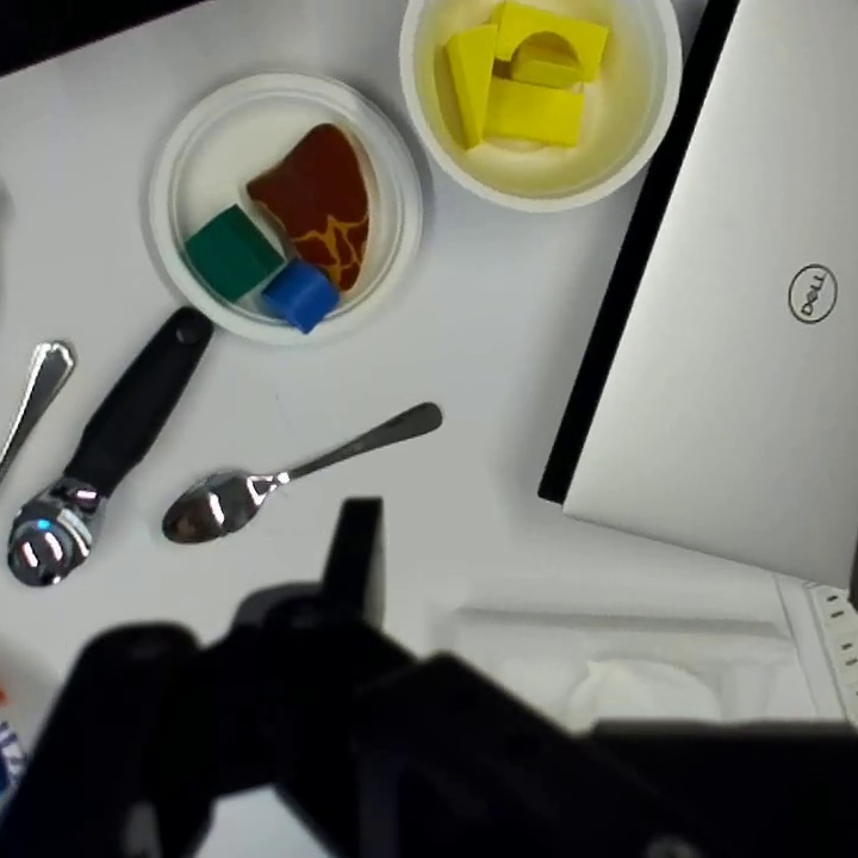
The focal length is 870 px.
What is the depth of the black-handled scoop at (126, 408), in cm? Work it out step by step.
Actual size ≈ 18.5 cm
Edges: (25, 583), (185, 307)
Size in the image = √((185 − 25)² + (583 − 307)²) = 319 px
Distance = focal length × actual size ÷ size in the image = 870 × 18.5 ÷ 319 = 50.5 cm
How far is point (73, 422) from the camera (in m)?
0.504
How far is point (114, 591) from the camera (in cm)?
53.5
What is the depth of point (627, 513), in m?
0.524
